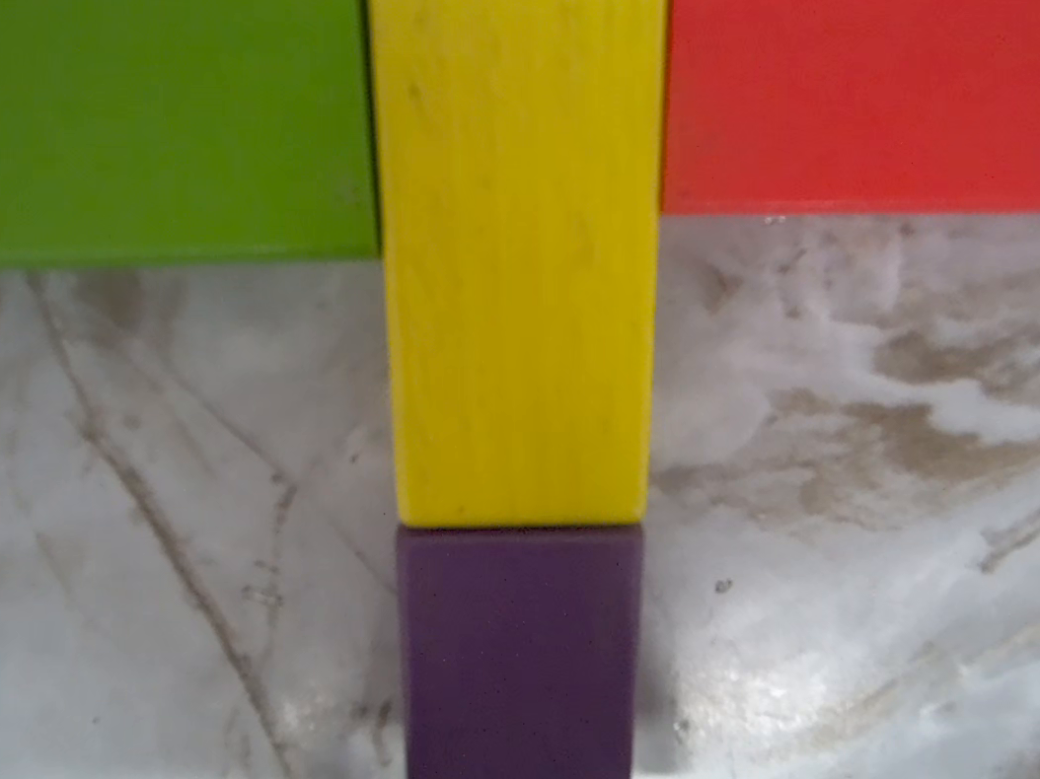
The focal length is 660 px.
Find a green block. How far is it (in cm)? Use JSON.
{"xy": [53, 87], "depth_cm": 6.4}
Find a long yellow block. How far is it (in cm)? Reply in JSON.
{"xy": [520, 178], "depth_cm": 6.7}
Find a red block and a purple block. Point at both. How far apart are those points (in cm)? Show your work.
Red block: pixel (965, 27), depth ≈ 6.4 cm
Purple block: pixel (520, 735), depth ≈ 8.4 cm
Difference across the image ≈ 8.4 cm
Depth difference = 8.4 − 6.4 = 2.0 cm
Straight-line distance = √(difference across the image² + depth difference²) = √(8.4² + 2.0²) = 8.6 cm
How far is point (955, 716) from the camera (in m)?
0.101
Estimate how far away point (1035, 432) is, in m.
0.090
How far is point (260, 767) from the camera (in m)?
0.101
